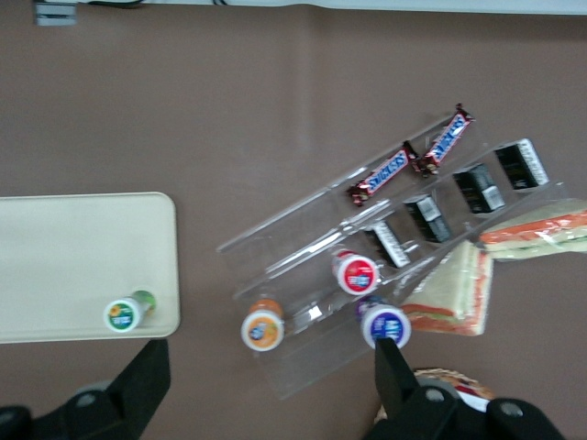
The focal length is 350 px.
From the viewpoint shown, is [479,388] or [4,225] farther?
[4,225]

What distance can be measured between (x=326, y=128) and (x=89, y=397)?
610 mm

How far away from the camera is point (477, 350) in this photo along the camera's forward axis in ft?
2.186

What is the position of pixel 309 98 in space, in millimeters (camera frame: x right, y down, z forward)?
(22, -226, 654)

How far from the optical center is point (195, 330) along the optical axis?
2.150ft

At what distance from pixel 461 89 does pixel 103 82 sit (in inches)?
26.26

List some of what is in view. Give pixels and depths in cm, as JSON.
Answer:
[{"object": "tray", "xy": [74, 258], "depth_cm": 64.7}]

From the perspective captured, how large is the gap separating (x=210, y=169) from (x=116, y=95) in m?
0.221

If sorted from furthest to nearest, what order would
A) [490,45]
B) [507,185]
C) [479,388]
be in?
[490,45]
[507,185]
[479,388]

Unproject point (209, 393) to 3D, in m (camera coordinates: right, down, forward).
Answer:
(-0.164, 0.324, 0.657)

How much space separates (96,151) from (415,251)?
61.2 cm

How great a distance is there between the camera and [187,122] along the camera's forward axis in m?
0.650

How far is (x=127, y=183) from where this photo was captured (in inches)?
25.56

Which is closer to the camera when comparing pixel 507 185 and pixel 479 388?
pixel 479 388

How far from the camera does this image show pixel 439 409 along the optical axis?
9.0 cm

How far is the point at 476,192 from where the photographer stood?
0.531 m

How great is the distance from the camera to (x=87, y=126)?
2.119 feet

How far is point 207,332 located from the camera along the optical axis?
0.656 m
